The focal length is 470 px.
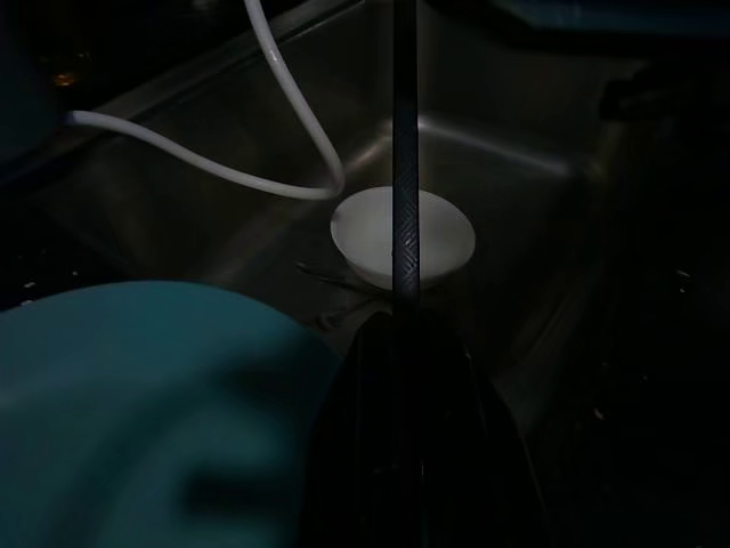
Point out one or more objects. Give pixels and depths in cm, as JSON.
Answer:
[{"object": "white bowl", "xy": [440, 234], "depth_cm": 52.4}, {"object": "stick", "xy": [404, 170], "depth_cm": 10.3}]

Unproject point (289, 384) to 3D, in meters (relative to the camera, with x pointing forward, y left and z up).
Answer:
(0.165, 0.027, -0.041)

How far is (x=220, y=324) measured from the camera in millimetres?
177

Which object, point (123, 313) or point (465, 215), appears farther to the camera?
point (465, 215)

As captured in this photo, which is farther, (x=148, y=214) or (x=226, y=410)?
(x=148, y=214)

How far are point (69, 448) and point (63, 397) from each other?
0.019 meters

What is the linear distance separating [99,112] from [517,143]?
47.0 cm

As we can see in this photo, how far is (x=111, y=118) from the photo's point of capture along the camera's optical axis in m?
0.353

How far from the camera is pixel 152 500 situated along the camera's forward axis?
14.5cm

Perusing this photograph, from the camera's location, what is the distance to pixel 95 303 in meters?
0.182

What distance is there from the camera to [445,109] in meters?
0.622

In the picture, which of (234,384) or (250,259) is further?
(250,259)

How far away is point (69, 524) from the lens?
0.458 feet

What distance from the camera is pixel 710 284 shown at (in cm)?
19.5

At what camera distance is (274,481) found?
0.489ft

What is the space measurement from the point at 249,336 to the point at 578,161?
530mm

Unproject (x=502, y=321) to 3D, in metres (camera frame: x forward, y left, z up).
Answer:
(0.459, -0.136, -0.051)
